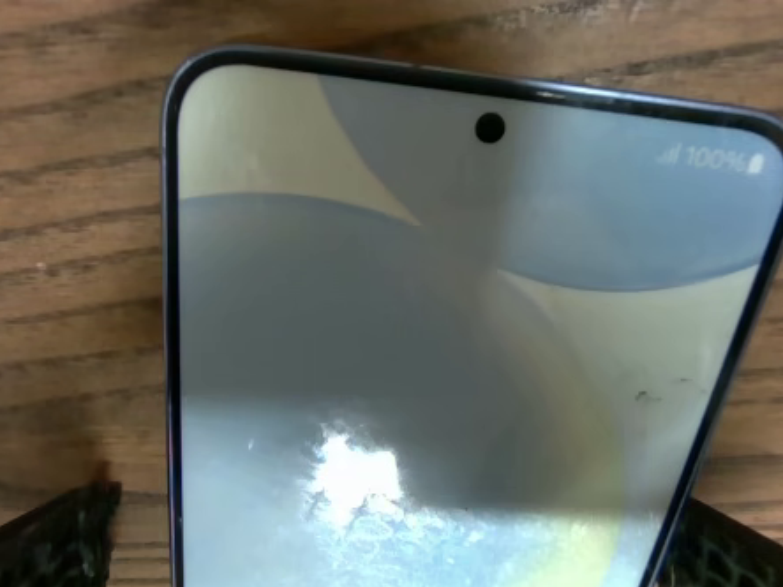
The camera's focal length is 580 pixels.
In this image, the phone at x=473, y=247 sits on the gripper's right.
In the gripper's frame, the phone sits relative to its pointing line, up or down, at 5 cm up.
